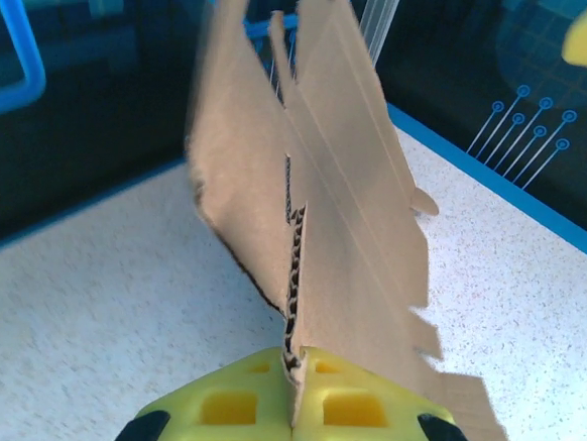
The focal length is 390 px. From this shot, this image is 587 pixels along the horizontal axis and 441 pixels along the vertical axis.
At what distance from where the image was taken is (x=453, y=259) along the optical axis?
1.723 feet

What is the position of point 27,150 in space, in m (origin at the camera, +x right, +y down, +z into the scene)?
(-0.272, -0.071, 0.395)

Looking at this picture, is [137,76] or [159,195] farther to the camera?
[159,195]

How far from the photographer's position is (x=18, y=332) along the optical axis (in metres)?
0.365

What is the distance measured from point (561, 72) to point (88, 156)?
0.637 m

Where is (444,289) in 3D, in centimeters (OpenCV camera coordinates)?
(18.9, 8.6, 49.2)

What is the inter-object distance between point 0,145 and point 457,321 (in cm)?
52.2

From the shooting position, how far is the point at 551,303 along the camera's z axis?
507mm

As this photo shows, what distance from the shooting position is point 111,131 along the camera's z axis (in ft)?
1.499

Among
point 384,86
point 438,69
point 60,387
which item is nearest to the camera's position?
point 60,387

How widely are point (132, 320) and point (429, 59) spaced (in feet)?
2.014

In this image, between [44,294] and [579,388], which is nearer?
[44,294]

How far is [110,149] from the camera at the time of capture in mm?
471

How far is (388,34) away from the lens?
0.703 metres

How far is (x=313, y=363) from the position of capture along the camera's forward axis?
0.265ft

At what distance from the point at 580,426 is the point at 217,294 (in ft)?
1.330

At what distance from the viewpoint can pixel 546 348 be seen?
18.16 inches
